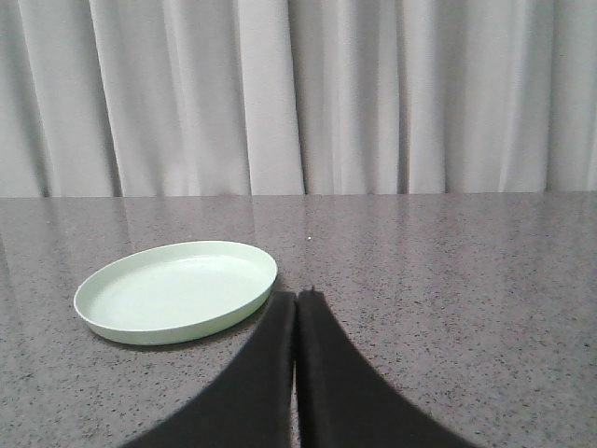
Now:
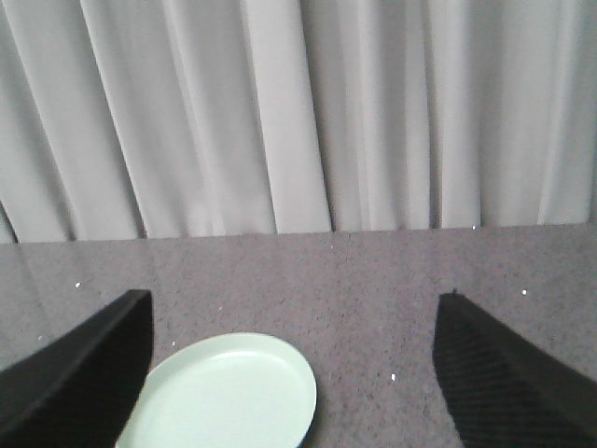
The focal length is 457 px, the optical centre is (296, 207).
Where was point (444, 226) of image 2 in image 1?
[411, 192]
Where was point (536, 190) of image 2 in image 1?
[497, 161]
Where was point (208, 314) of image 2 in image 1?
[176, 239]
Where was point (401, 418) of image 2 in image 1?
[356, 296]
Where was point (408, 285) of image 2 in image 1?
[372, 224]
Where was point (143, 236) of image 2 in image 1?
[118, 195]
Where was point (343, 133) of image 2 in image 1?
[320, 100]
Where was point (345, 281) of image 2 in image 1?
[313, 222]
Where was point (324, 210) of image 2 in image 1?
[297, 174]
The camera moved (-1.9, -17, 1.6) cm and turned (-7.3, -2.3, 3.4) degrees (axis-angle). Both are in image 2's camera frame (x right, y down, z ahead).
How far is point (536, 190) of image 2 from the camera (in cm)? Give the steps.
In image 1: (497, 161)
Lens distortion: small
With the camera's turn undone = (497, 161) rotated by (7.3, 2.3, -3.4) degrees = (519, 87)
Parallax in y = 87 − 190 = -103 px
Pixels from centre = 87 − 207 = -120 px
Depth = (focal length × move down − pixels from centre × move ahead) ÷ parallax = (457 × (-17) − (-120) × 1.6) ÷ (-103) = (-7769 − (-192)) ÷ (-103) = -7577 ÷ (-103) = 73.6 cm
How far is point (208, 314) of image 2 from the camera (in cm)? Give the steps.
In image 1: (176, 239)
Lens distortion: small
With the camera's turn undone = (176, 239) rotated by (7.3, 2.3, -3.4) degrees = (196, 187)
Parallax in y = 187 − 314 = -127 px
Pixels from centre = 187 − 207 = -20 px
Depth = (focal length × move down − pixels from centre × move ahead) ÷ parallax = (457 × (-17) − (-20) × 1.6) ÷ (-127) = (-7769 − (-32)) ÷ (-127) = -7737 ÷ (-127) = 60.9 cm
